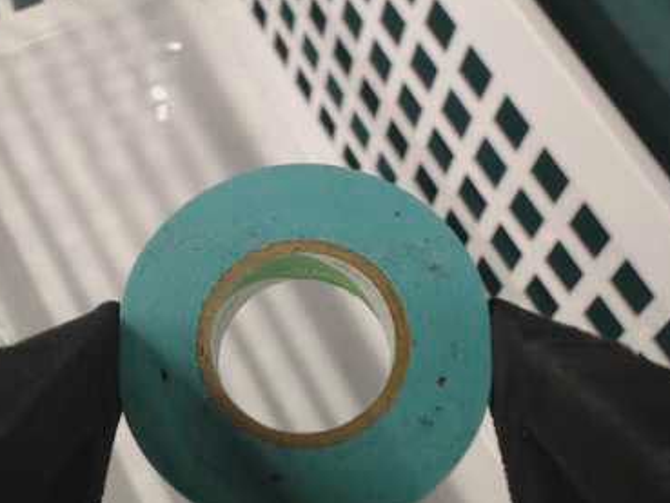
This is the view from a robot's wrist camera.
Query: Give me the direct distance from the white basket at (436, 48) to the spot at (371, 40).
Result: ~1.3 inches
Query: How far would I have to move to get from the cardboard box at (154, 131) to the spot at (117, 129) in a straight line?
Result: not in this picture
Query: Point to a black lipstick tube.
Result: not found
